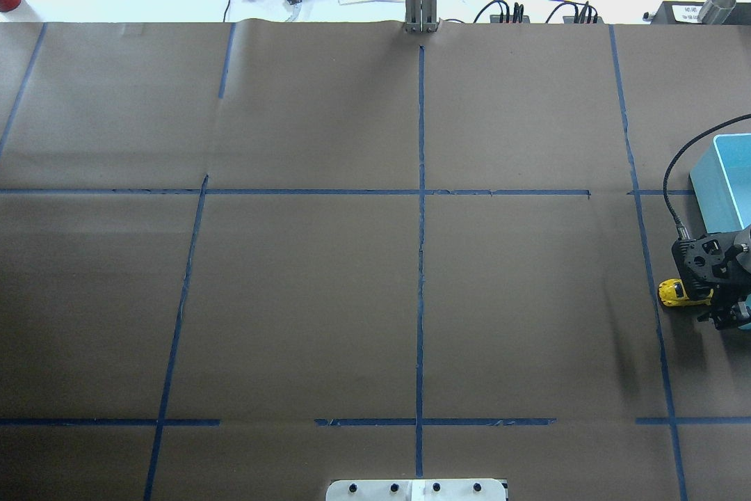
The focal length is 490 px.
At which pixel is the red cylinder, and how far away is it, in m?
(5, 5), 1.160 m
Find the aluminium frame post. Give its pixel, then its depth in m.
(421, 15), 0.993 m
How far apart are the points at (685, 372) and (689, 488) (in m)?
0.17
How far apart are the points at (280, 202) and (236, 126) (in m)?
0.19
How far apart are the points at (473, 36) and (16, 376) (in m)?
1.02
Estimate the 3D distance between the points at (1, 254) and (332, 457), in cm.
68.1
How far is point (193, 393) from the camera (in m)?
0.77
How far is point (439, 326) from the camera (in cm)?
81.1
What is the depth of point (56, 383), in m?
0.77
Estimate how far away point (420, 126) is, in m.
0.94
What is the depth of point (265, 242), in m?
0.86
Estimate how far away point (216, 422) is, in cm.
75.5
